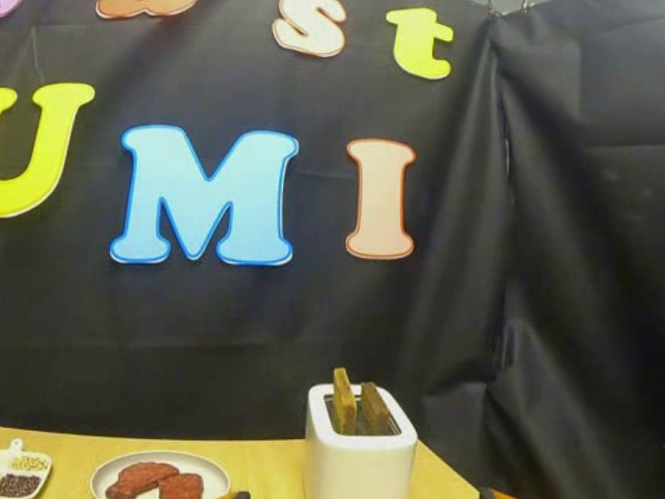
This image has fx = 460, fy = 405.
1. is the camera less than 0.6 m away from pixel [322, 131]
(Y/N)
N
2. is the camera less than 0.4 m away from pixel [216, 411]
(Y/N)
N
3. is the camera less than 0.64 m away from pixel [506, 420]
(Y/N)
N
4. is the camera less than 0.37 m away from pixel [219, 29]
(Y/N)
N
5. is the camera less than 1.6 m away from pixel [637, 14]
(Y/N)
Y
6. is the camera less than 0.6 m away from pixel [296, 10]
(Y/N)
N
